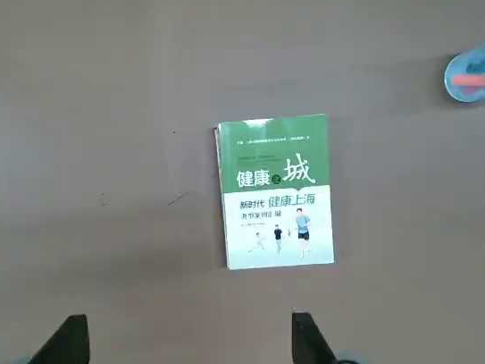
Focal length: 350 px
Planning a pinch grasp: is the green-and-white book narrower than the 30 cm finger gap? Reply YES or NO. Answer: YES
